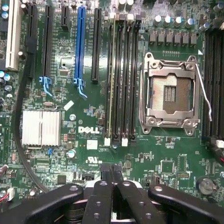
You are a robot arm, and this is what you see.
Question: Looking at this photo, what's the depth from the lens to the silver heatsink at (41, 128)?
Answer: The silver heatsink at (41, 128) has a depth from the camera of 0.224 m.

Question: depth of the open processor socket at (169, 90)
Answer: The range from the camera to the open processor socket at (169, 90) is 0.232 m.

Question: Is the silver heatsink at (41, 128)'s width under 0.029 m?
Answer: No

